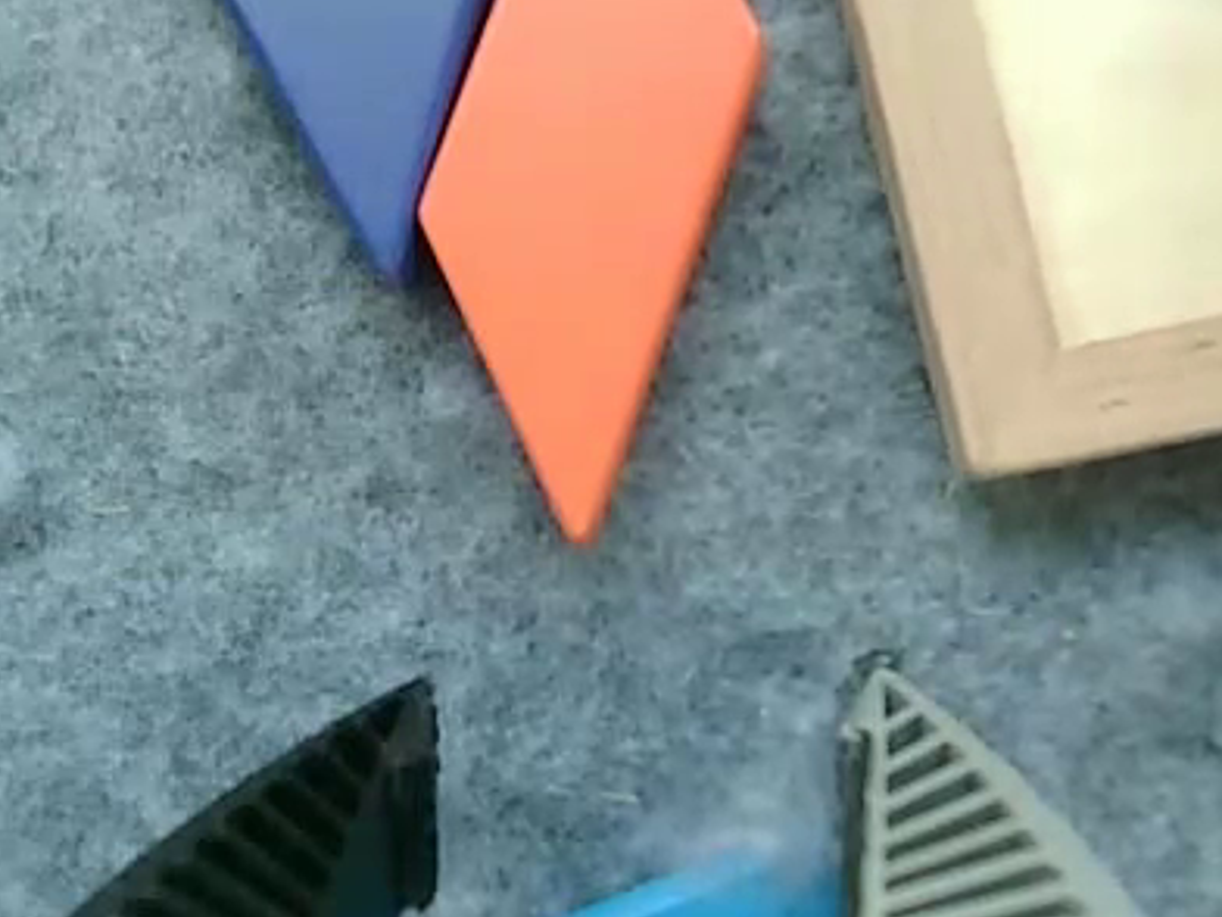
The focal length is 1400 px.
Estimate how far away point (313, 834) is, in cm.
10.6
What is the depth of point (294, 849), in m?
0.101
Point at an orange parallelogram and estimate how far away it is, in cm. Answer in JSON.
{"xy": [606, 95], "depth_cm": 12.4}
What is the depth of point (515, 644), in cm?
13.2
